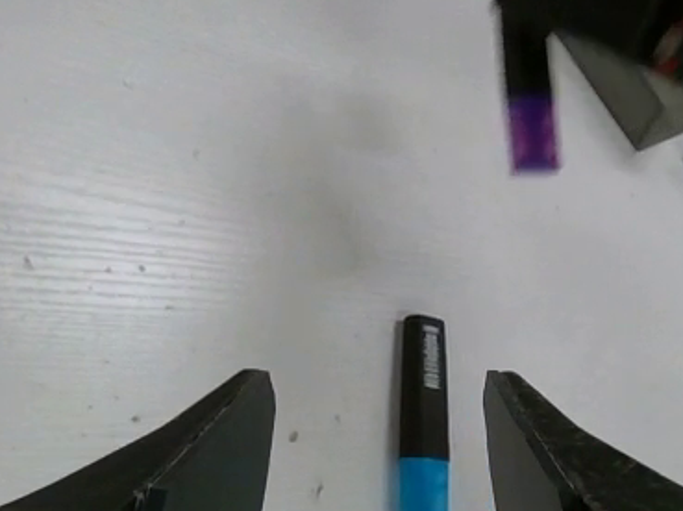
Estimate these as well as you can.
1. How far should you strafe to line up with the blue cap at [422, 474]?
That's 15 mm to the right.
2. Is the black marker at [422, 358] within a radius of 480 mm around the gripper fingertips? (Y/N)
Y
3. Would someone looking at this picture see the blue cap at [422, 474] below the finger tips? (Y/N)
Y.
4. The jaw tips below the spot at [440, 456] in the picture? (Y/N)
N.
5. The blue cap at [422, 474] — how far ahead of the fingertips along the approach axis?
73 mm forward.
